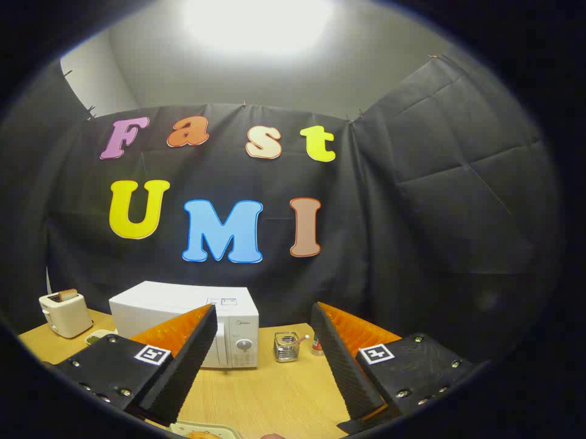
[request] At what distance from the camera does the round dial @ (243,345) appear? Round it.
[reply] Approx. 39 cm.
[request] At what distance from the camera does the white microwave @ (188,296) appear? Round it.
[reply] Approx. 47 cm.
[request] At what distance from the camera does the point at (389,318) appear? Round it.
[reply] Approx. 66 cm.
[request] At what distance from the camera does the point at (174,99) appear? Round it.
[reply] Approx. 108 cm.
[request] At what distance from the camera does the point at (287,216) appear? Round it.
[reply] Approx. 89 cm.
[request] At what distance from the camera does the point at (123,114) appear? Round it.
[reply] Approx. 71 cm.
